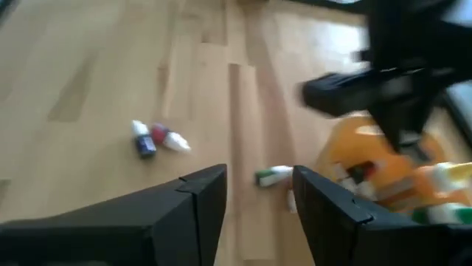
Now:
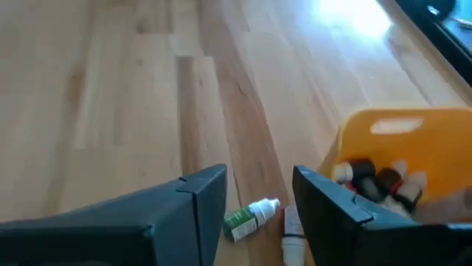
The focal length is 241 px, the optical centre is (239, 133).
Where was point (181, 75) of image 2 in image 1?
[232, 77]
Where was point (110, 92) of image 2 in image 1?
[184, 83]
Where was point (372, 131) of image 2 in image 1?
[358, 132]
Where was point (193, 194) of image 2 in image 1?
on the gripper
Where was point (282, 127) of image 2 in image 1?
[299, 124]
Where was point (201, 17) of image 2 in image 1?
[247, 35]
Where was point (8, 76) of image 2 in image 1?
[120, 63]
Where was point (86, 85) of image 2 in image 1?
[169, 75]
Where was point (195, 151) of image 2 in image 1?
[239, 130]
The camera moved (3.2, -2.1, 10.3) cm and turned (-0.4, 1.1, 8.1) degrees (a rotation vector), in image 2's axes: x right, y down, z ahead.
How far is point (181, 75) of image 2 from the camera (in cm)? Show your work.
Match in image 1: (232, 77)
Lens distortion: small
Without the rotation = (232, 77) rotated by (0.4, -1.1, -8.1) degrees = (219, 77)
Parallax in x = 219 - 181 = 38 px
Pixels from centre = 219 - 239 = -20 px
Depth = (focal length × move right - pixels from centre × move ahead) / parallax = (241 × 3.2 - (-20) × 10.3) / 38 = (771.2 - (-206)) / 38 = 977.2 / 38 = 25.7 cm
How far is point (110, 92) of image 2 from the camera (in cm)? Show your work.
Match in image 1: (184, 83)
Lens distortion: small
Without the rotation = (184, 83) rotated by (0.4, -1.1, -8.1) degrees = (172, 90)
Parallax in x = 172 - 110 = 62 px
Pixels from centre = 172 - 239 = -67 px
Depth = (focal length × move right - pixels from centre × move ahead) / parallax = (241 × 3.2 - (-67) × 10.3) / 62 = (771.2 - (-690.1)) / 62 = 1461.3 / 62 = 23.6 cm
